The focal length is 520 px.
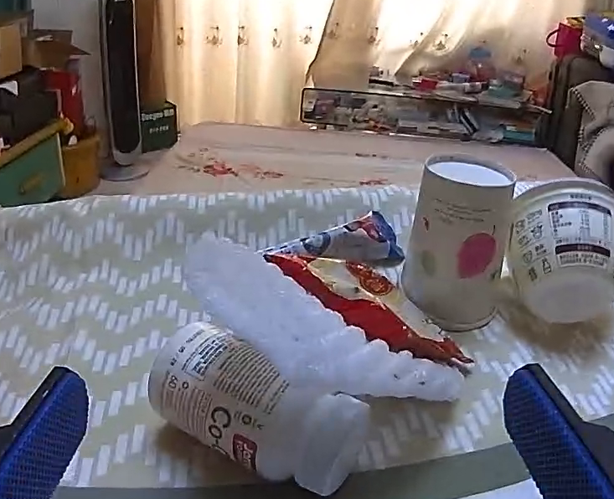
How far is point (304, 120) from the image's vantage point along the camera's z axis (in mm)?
2463

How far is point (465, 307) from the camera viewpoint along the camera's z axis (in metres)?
0.28

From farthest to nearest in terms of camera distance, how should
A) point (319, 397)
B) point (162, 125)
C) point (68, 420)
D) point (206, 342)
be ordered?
point (162, 125), point (206, 342), point (319, 397), point (68, 420)

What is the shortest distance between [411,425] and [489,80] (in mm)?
2571

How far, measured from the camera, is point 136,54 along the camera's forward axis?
226.1cm

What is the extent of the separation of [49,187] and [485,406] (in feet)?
6.42

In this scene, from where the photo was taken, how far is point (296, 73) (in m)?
2.66

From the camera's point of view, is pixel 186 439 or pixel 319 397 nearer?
pixel 319 397

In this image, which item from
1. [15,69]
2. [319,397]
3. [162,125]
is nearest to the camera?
[319,397]

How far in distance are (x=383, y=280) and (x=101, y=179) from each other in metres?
2.11

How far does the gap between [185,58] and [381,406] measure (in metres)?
2.71

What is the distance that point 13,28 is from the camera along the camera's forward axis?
1.59 metres

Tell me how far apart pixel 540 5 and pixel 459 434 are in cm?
285.1

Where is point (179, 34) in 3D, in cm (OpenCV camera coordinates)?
(-68.2, -115.8, 255.4)

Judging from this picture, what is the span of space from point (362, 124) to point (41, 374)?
7.738ft

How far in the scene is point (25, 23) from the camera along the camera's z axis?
1.70m

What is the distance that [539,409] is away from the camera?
0.314 ft

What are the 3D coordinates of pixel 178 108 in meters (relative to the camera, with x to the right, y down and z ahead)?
(-0.711, -0.784, 2.733)

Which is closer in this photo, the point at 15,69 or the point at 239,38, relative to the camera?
the point at 15,69

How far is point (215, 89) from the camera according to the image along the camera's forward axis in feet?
8.85

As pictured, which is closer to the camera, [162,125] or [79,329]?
[79,329]

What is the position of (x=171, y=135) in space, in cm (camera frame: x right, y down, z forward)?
(-67.8, -57.2, 247.9)

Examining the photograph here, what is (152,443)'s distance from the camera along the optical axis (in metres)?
0.21
